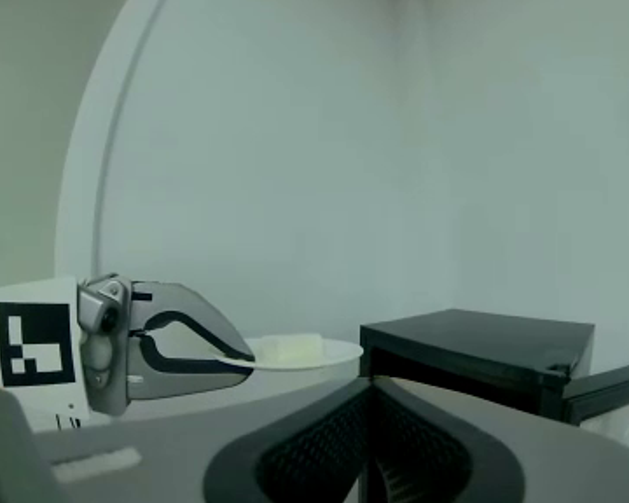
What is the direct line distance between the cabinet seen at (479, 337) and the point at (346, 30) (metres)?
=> 1.133 metres
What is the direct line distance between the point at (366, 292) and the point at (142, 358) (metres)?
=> 0.720 metres
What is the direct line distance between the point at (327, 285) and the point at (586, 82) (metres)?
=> 0.934 metres
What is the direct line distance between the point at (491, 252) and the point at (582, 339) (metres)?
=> 0.392 metres
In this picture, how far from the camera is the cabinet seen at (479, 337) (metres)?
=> 0.390 metres
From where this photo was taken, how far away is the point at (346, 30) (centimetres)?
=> 85.3 centimetres
